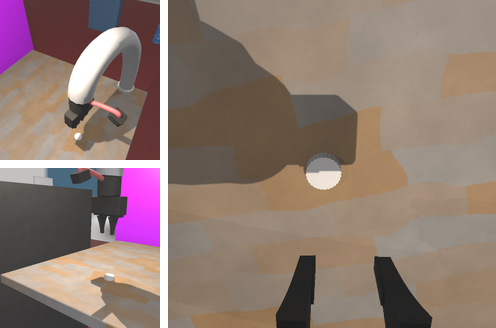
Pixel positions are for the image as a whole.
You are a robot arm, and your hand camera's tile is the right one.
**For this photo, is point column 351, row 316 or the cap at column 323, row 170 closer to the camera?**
cap at column 323, row 170

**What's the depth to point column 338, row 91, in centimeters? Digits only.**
28.5

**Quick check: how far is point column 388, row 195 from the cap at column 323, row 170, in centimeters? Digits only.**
7.3

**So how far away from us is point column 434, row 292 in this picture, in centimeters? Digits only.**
37.5

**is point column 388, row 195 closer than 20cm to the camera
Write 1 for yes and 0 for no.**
0

